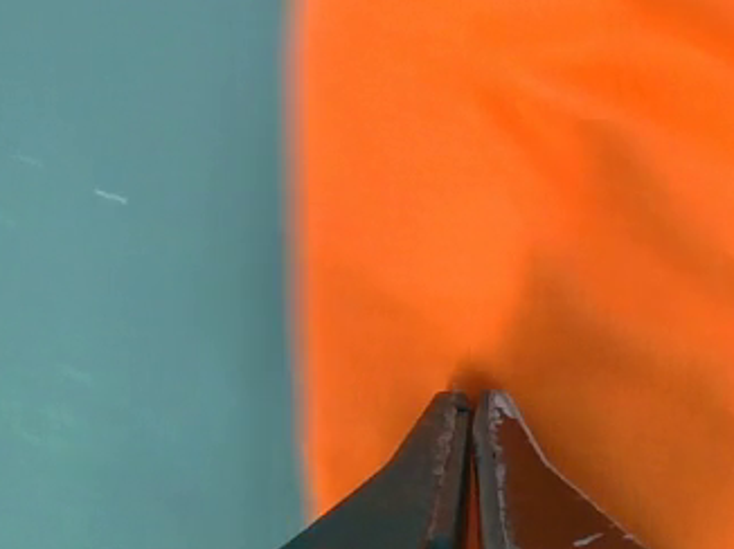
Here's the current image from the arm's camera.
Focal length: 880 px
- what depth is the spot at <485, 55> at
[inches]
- 5.5 inches
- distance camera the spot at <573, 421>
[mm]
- 144 millimetres
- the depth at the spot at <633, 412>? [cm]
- 14.4 centimetres
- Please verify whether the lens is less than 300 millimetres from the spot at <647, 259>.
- yes
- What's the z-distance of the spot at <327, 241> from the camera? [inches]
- 5.6 inches
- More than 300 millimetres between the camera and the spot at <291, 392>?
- no
